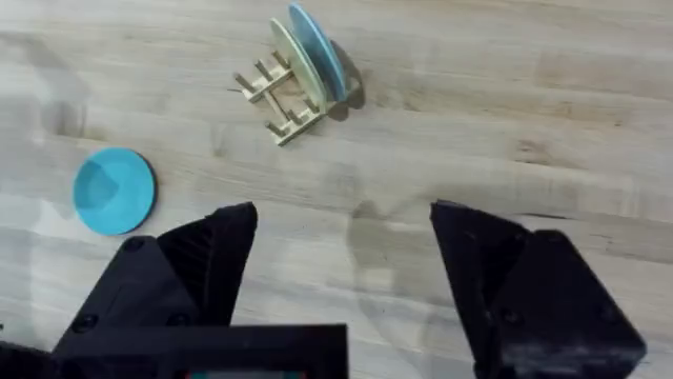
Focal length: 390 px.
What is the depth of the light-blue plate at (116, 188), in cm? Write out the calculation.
Real size ≈ 11.5 cm
Opposite edges: (114, 147), (114, 234)
Apparent size = 234 − 147 = 87 px
Distance from the camera = focal length × real size ÷ apparent size = 390 × 11.5 ÷ 87 = 51.6 cm
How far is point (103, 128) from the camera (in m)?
0.522
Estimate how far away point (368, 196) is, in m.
0.469
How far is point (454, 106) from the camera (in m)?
0.462
